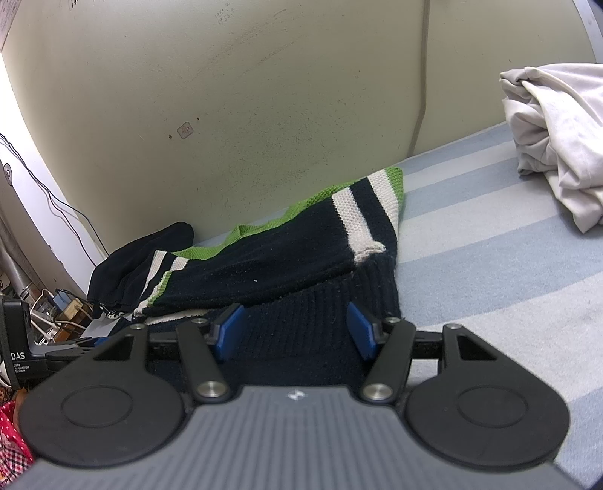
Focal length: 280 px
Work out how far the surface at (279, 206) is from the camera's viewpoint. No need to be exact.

45 cm

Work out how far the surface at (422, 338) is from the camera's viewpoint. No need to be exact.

9 cm

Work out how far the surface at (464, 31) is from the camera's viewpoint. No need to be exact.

25 cm

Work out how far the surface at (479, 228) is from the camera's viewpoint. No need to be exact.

22 cm

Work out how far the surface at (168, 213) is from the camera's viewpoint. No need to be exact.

51 cm

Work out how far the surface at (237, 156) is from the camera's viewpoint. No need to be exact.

42 cm

